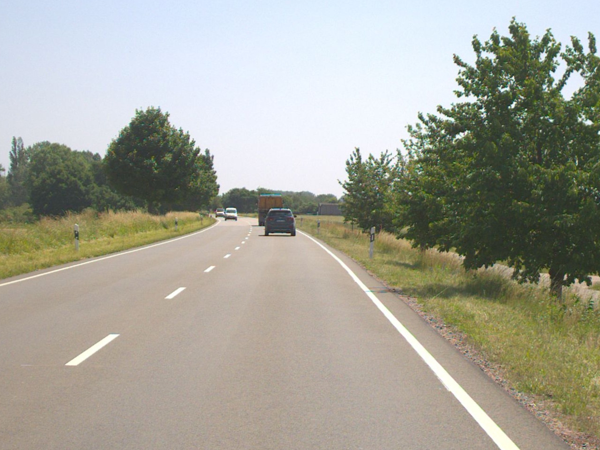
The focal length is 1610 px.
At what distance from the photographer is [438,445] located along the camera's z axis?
1056 cm

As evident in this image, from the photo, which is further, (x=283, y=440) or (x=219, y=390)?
(x=219, y=390)

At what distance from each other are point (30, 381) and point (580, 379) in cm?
501

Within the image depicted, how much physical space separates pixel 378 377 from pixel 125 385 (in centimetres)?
236

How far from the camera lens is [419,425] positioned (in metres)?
11.5

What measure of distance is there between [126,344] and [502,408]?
6.49m

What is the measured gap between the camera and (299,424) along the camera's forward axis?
11332 mm

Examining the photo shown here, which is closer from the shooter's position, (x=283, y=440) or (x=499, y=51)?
(x=283, y=440)

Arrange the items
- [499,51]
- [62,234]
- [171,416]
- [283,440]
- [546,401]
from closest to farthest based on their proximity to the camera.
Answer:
1. [283,440]
2. [171,416]
3. [546,401]
4. [499,51]
5. [62,234]

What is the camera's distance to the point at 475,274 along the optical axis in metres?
35.9

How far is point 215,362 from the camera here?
1591 centimetres

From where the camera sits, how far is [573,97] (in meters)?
32.9

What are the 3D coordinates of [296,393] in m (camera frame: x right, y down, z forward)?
(-0.03, 1.39, 13.37)

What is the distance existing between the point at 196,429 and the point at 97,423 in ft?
2.66

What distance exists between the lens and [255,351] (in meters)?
17.3

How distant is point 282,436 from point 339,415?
4.06 feet

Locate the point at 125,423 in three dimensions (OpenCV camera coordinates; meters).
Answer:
(-1.23, 1.39, 11.37)

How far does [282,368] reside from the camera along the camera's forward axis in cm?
1543

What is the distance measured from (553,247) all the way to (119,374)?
17.9 meters

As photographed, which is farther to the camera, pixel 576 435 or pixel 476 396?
pixel 476 396

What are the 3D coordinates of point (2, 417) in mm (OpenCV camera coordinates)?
(-2170, 1393, 11745)

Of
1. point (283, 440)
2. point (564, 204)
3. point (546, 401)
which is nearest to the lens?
point (283, 440)

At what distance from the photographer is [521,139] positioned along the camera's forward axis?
3071 centimetres
